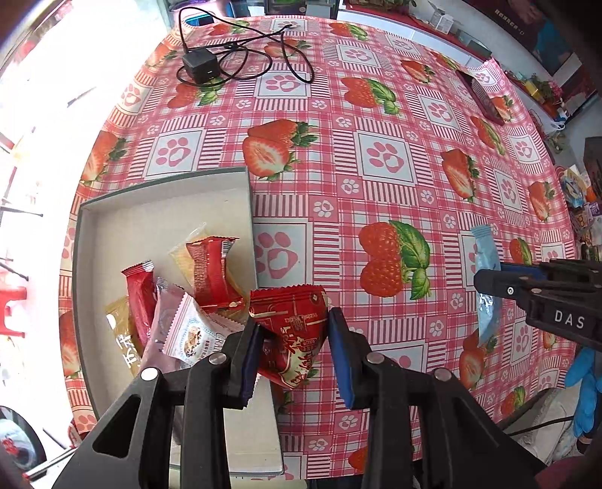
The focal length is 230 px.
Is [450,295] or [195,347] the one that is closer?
[195,347]

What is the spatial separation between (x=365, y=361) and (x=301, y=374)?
3.3 cm

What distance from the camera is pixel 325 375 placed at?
185 mm

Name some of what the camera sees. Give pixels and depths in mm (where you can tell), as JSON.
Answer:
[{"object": "shallow grey box", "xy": [165, 187], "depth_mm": 188}, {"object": "red snack packet", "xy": [291, 331], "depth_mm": 95}, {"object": "black charger", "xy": [199, 64]}, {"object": "blue glove", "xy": [587, 384]}]

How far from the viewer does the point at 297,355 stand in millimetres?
94

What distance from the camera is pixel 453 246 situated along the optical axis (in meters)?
0.21

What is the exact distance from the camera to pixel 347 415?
0.18 meters

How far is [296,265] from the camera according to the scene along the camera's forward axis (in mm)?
203

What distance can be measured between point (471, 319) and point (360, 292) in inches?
5.81

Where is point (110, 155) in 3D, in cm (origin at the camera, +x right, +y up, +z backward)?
(-24.3, 13.2, -20.9)

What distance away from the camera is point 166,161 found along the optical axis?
21.7cm

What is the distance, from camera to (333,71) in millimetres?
257

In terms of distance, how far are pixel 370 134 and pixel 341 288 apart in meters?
0.18

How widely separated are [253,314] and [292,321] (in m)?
0.02

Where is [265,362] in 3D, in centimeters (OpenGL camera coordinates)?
(-1.4, -5.0, -9.9)

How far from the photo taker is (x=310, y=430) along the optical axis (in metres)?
0.17

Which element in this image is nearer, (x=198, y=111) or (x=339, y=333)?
(x=339, y=333)

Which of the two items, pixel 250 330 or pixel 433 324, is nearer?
pixel 250 330
